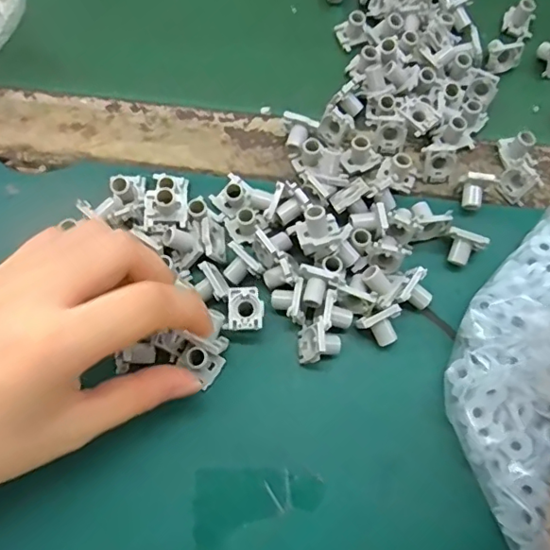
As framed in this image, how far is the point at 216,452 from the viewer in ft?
0.819

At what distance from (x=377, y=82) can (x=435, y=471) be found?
218 mm

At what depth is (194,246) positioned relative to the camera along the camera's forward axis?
268 mm

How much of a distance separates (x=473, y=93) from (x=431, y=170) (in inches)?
2.67

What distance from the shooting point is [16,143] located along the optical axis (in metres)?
0.303

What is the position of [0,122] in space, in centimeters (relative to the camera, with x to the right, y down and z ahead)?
(-15.8, -8.8, 30.9)

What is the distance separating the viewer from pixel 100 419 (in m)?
0.214

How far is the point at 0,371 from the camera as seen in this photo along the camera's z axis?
0.594 feet

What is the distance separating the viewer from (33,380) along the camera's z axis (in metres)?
0.183

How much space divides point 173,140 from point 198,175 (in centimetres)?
2.9

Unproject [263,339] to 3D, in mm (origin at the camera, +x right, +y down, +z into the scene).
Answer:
(-6, 33, 266)

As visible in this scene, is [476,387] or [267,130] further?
[267,130]

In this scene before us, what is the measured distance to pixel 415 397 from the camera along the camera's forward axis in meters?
0.258

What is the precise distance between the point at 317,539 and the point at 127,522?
0.284 ft

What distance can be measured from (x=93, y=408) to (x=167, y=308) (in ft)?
0.171

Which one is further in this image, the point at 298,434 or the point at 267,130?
the point at 267,130

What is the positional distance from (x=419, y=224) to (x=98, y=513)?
0.207 meters

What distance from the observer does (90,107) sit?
313mm

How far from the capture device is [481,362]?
0.248 metres

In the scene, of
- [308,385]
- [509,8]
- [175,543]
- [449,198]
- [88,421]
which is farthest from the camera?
[509,8]

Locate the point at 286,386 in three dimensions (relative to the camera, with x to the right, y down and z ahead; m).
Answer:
(0.006, 0.056, 0.260)

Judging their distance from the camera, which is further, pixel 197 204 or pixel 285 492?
pixel 197 204

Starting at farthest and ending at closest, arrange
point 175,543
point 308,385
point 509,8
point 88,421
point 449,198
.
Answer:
point 509,8 > point 449,198 > point 308,385 > point 175,543 > point 88,421
